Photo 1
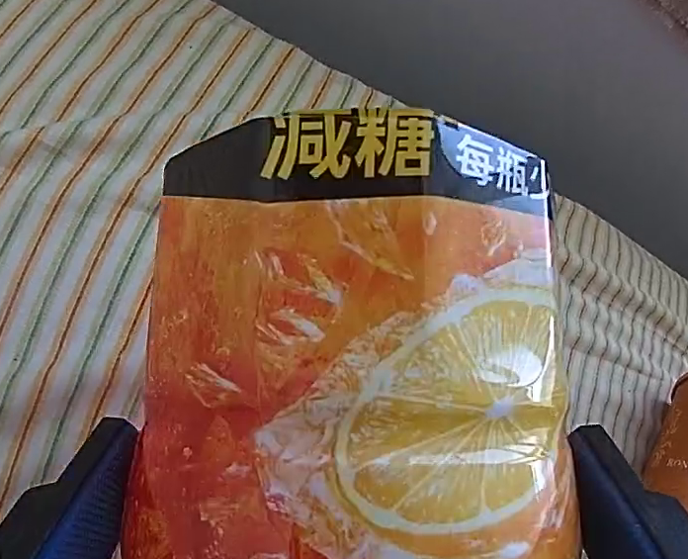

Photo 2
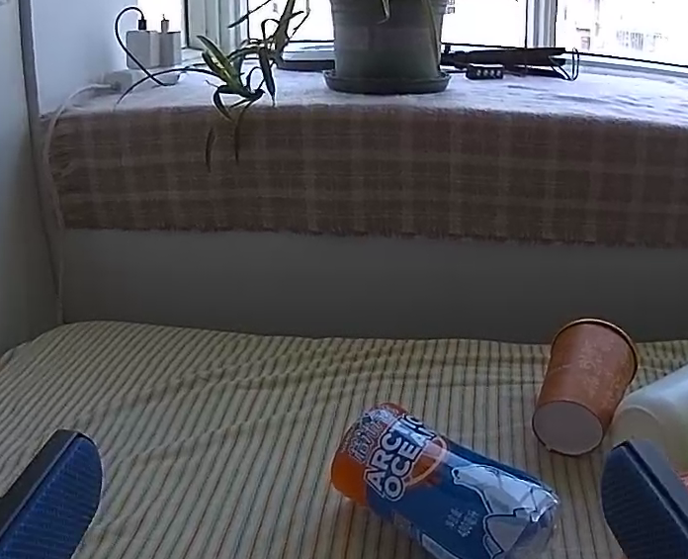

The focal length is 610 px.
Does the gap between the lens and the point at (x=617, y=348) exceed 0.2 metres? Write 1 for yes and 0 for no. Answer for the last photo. 1
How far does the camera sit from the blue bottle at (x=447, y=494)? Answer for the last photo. 0.296 metres.
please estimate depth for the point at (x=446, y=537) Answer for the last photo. 0.287 metres.
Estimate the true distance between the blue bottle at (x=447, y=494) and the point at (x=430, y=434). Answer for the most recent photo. 0.046 metres.
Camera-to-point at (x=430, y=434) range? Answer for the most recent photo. 0.335 metres.
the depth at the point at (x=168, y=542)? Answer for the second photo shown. 0.329 metres.
